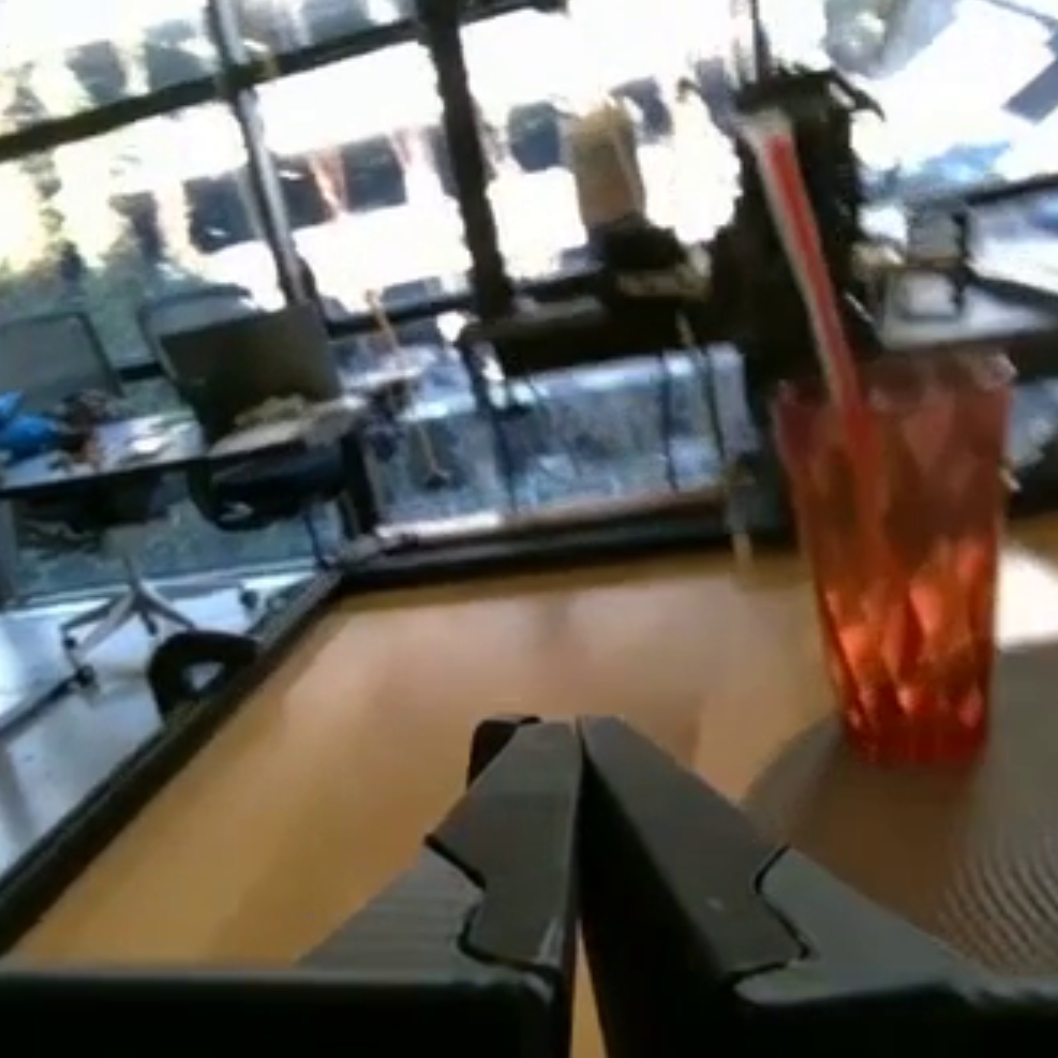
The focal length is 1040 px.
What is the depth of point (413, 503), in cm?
330.4
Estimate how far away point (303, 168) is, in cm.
338.0
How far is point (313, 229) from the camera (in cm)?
343.7
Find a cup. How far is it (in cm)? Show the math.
Position in the image: (895, 474)
Endpoints: (805, 557), (998, 557)
Apparent size = 998 - 805 = 193 px
True size: about 7.5 cm
Distance = focal length * true size / apparent size = 1040 * 7.5 / 193 = 40.4 cm
